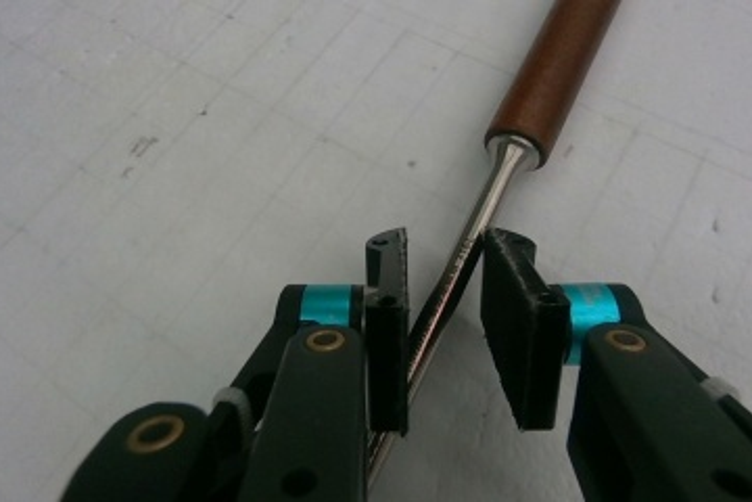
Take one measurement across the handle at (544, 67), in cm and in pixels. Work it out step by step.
True size ≈ 1.6 cm
Edge pixels: (525, 59), (580, 84)
Size in pixels = √((580 − 525)² + (84 − 59)²) = 60 px
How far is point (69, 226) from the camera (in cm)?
12.8
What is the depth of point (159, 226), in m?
0.126
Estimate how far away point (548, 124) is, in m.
0.105
